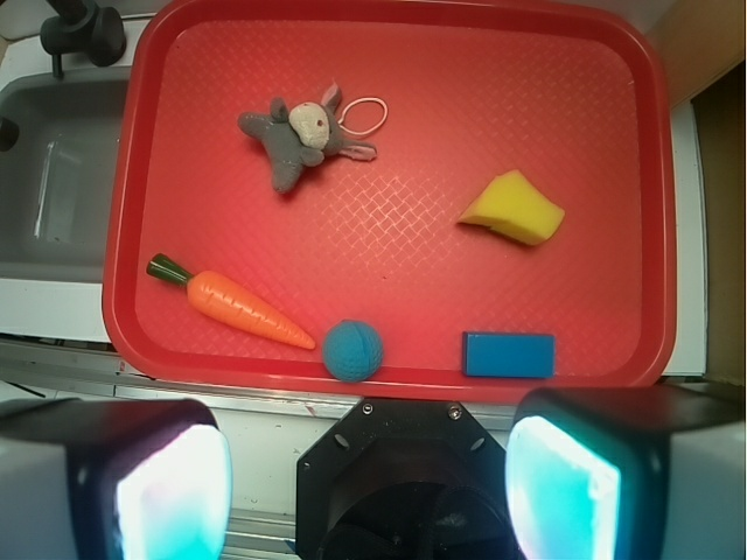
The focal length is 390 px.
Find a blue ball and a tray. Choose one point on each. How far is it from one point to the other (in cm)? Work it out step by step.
Blue ball: pixel (353, 351), depth ≈ 25.0 cm
Tray: pixel (468, 106), depth ≈ 29.1 cm
Difference across the image ≈ 20.1 cm
Depth difference = 29.1 − 25.0 = 4.1 cm
Distance = √(difference across the image² + depth difference²) = √(20.1² + 4.1²) = 20.5 cm
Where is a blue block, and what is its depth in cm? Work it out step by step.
Position in the image: (508, 356)
Opposite edges: (463, 355), (554, 355)
Span in pixels = 554 − 463 = 91 px
Real span ≈ 6.5 cm
Depth = focal length × real span ÷ span in pixels = 390 × 6.5 ÷ 91 = 27.9 cm
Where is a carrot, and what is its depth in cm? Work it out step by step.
Position in the image: (234, 306)
Opposite edges: (149, 262), (315, 345)
Span in pixels = √((315 − 149)² + (345 − 262)²) = 186 px
Real span ≈ 13.1 cm
Depth = focal length × real span ÷ span in pixels = 390 × 13.1 ÷ 186 = 27.5 cm
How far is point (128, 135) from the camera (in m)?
0.277
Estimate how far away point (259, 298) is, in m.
0.284
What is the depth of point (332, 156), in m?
0.290
